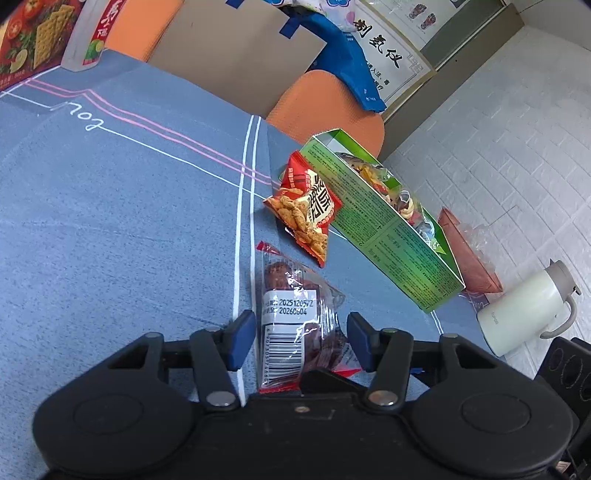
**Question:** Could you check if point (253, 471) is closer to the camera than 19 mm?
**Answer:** nope

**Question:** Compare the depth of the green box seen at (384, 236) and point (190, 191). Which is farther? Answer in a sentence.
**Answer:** The green box seen at (384, 236) is farther.

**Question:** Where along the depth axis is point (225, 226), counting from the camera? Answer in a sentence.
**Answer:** It's about 210 mm away.

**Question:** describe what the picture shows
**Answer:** A black gripper with blue fingertips is at a packaged snack on a blue-covered table, with a red snack bag, a green box of items and a white kettle further back.

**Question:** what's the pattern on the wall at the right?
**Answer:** white brick pattern

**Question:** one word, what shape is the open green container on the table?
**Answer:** rectangular

